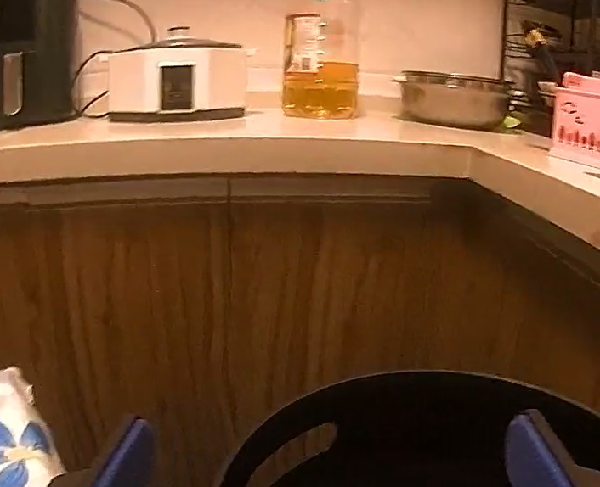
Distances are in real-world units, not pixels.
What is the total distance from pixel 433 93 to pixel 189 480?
884 mm

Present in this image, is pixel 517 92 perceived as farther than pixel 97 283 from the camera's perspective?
Yes

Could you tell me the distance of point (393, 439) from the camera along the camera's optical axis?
11.82 inches

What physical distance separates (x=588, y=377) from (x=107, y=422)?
712 millimetres

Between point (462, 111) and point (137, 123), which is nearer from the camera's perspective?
point (137, 123)

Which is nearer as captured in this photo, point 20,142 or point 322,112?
point 20,142

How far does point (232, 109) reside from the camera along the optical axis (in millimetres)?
946

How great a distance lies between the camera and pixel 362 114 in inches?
44.70

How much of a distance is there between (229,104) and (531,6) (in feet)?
2.738

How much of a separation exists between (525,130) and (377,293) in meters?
0.644

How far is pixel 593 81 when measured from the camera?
2.126 ft

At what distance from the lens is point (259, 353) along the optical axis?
0.784 m

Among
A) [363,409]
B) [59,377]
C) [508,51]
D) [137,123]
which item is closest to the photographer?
[363,409]

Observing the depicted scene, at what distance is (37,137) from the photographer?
0.727 meters

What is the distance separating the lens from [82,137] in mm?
675

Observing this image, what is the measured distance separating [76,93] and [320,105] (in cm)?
54.7

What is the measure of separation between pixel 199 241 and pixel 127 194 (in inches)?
4.67

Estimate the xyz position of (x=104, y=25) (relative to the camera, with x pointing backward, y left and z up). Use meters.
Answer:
(-1.080, 0.450, 0.509)

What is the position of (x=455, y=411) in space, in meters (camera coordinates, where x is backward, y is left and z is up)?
(-0.294, -0.093, -0.100)

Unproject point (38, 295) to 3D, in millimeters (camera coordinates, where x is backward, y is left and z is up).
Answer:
(-708, 387, -70)

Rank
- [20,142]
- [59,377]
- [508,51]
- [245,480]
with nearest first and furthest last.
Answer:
1. [245,480]
2. [20,142]
3. [59,377]
4. [508,51]

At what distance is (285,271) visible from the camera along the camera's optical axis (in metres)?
0.749

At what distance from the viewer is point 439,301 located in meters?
0.792
